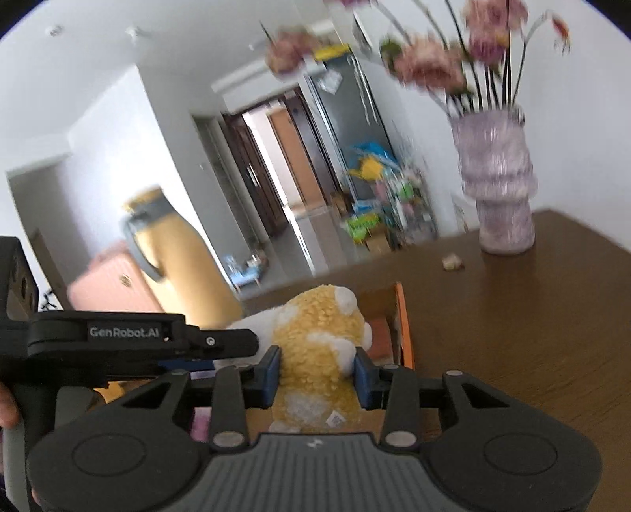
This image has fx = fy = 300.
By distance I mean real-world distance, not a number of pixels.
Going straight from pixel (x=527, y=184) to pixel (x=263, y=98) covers 15.2 feet.
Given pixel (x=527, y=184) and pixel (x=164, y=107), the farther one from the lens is pixel (x=164, y=107).
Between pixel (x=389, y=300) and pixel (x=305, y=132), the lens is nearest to pixel (x=389, y=300).
